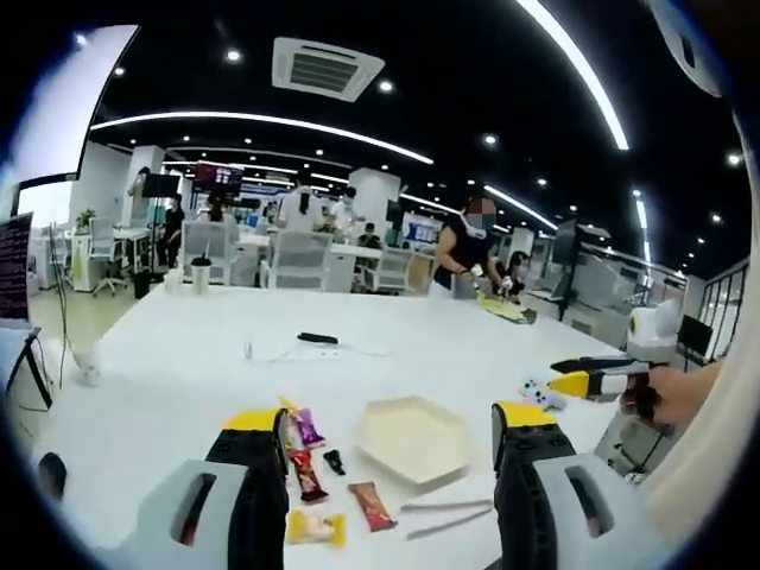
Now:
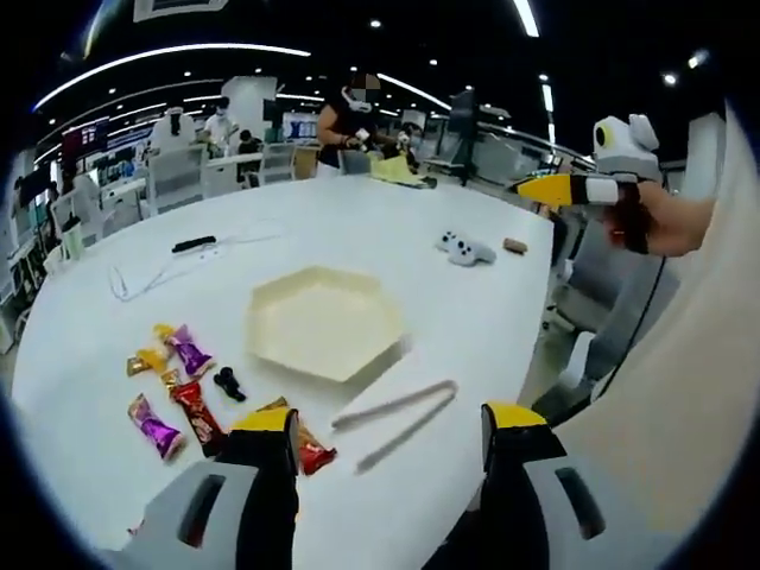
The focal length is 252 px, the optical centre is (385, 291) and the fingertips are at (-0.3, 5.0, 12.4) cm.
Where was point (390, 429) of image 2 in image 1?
[438, 520]
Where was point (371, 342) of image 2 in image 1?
[444, 462]
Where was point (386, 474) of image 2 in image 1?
[423, 545]
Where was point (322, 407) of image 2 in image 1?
[398, 495]
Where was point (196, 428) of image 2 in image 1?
[302, 480]
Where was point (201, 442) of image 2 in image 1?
[302, 489]
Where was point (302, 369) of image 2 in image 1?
[392, 468]
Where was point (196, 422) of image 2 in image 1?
[303, 477]
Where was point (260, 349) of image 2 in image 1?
[365, 446]
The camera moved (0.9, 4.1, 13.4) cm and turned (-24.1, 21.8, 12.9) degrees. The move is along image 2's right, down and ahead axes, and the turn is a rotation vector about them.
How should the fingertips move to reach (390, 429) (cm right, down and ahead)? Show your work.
In image 1: (438, 520)
Lens distortion: too large to triangulate
Estimated depth: about 22.4 cm
Right of the camera: about 0.6 cm
Down from the camera: about 13.8 cm
Offset = (right, down, depth) - fingertips = (0.6, 13.8, 22.4) - (-0.3, 5.0, 12.4) = (0.9, 8.8, 10.0) cm
If I closed now, would that point be between the fingertips? no
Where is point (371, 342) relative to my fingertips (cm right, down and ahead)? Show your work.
In image 1: (444, 462)
Lens distortion: too large to triangulate
Estimated depth: about 31.7 cm
Right of the camera: about -1.8 cm
Down from the camera: about 6.6 cm
Offset = (right, down, depth) - fingertips = (-1.8, 6.6, 31.7) - (-0.3, 5.0, 12.4) = (-1.5, 1.6, 19.3) cm
If I closed now, would that point be between the fingertips? no
